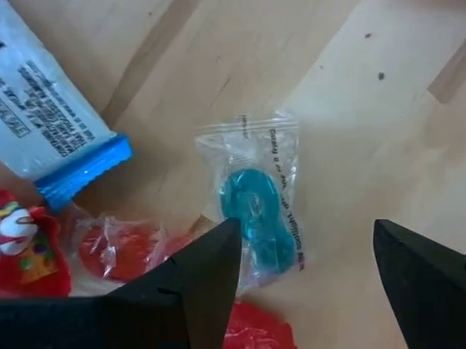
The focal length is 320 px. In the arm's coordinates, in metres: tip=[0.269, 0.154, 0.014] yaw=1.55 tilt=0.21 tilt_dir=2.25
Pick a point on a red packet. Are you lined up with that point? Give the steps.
Red packet: pixel (17, 266)
Going straight down, the gripper lands at: (295, 211)
Offset right in the image ≈ -0.091 m
Offset up in the image ≈ -0.004 m
Image right, in the arm's axes = (cos(yaw), sin(yaw)) = (cos(1.55), sin(1.55)) = (0.021, 1.000)
Image up, in the arm's axes = (-sin(yaw), cos(yaw)) = (-1.000, 0.021)
Move = offset right × image right + offset up × image up = -0.091 × (0.021, 1.000) + (-0.004) × (-1.000, 0.021) = (0.002, -0.091) m
Goal = tip + move = (0.269, 0.154) + (0.002, -0.091) = (0.271, 0.063) m
Distance to move = √(0.002² + (-0.091)²) = 0.091 m
Lined up (within 0.02 m)? 0.091 ≥ 0.02, so no
